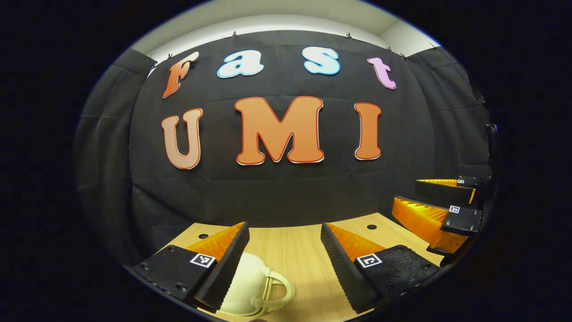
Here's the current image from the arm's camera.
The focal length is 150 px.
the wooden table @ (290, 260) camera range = 0.457 m
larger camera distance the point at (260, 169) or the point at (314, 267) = The point at (260, 169)
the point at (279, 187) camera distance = 0.668 m
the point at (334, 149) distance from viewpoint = 0.636 m
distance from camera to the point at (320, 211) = 0.684 m
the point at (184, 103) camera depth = 0.590 m
